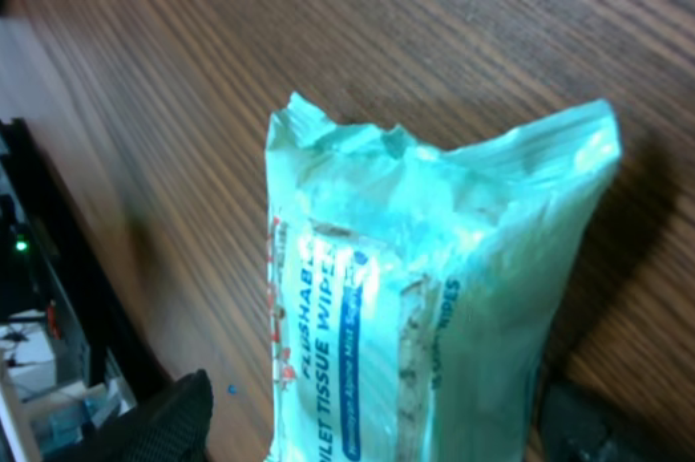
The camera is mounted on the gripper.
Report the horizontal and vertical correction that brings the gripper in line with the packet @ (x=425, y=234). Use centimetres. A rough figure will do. Right by 1 centimeter / up by 4 centimeters
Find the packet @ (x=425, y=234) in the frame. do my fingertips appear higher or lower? Lower
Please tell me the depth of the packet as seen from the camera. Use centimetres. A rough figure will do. Around 7 centimeters
